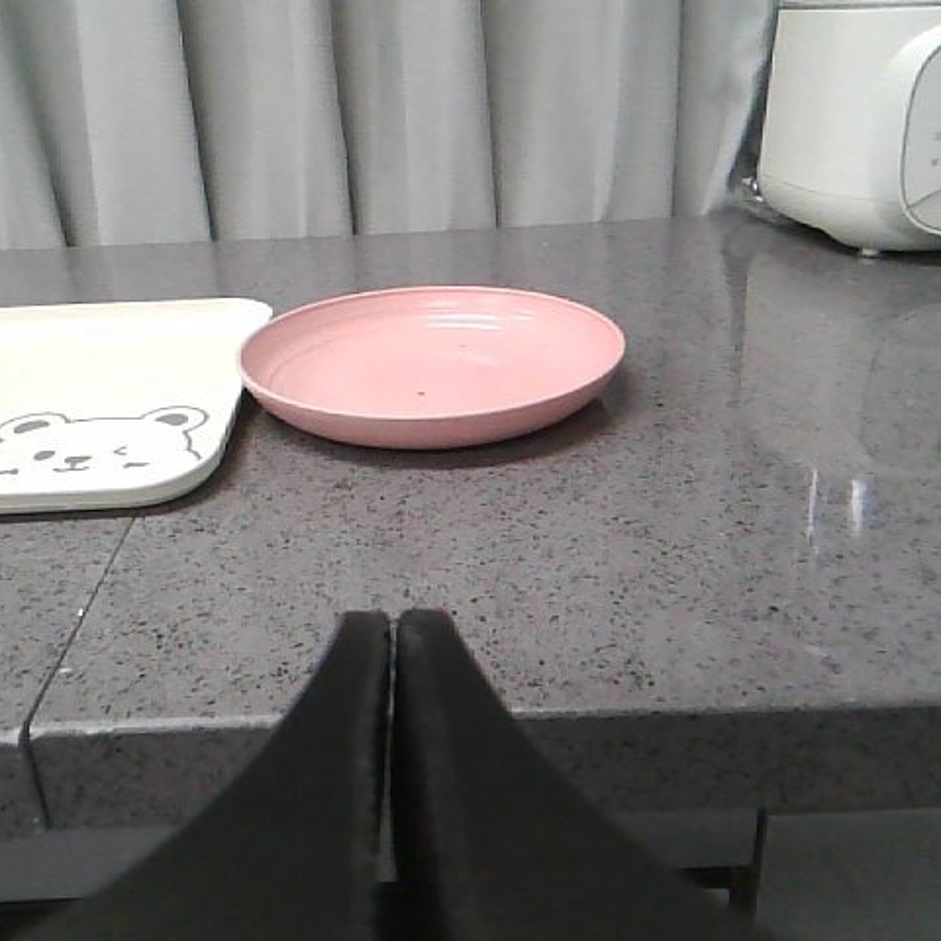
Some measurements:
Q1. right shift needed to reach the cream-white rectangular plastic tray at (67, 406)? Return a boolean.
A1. False

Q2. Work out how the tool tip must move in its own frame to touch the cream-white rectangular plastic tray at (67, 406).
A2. Left by 6.4 inches, then down by 3.7 inches, then forward by 14.8 inches

